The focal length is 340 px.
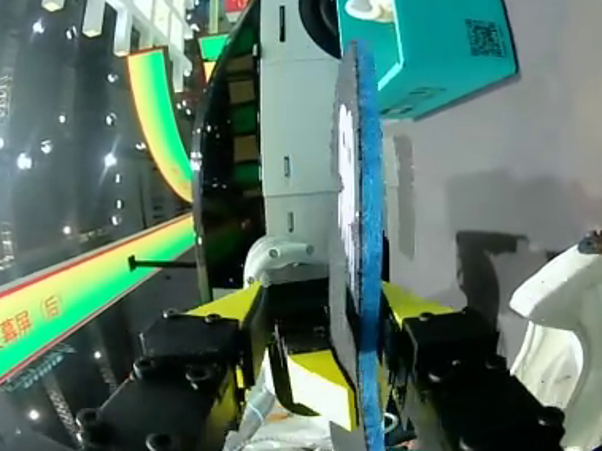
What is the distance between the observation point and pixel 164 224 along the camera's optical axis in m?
6.997

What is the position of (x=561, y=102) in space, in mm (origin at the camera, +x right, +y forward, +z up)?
(238, 224, 101)

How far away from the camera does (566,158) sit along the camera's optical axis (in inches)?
9.17

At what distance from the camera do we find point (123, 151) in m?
6.441

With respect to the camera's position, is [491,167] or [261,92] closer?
[491,167]

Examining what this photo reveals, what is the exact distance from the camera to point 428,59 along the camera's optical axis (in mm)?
276

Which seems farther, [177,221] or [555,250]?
[177,221]

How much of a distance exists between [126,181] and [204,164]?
4989 millimetres

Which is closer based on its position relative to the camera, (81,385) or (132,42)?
(81,385)

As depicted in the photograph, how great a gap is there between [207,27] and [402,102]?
7.584 meters

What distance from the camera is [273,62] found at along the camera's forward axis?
7.958 ft

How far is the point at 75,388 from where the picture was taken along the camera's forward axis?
5.053 metres

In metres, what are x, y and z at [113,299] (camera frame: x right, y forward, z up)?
(-3.898, 6.196, -1.701)

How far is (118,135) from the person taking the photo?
6.297m

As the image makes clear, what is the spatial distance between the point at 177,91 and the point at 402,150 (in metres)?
6.770

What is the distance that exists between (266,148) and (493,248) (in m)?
2.299

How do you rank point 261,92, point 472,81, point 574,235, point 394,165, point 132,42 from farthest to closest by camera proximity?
1. point 132,42
2. point 261,92
3. point 394,165
4. point 472,81
5. point 574,235

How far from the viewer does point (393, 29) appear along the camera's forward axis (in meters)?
0.604

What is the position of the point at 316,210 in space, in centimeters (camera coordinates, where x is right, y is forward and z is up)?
(12.3, 262.1, 11.8)

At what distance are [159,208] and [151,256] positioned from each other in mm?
1074

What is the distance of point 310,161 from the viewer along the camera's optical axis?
2.554 meters

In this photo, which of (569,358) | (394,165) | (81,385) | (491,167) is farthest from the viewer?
(81,385)

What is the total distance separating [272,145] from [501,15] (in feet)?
7.693
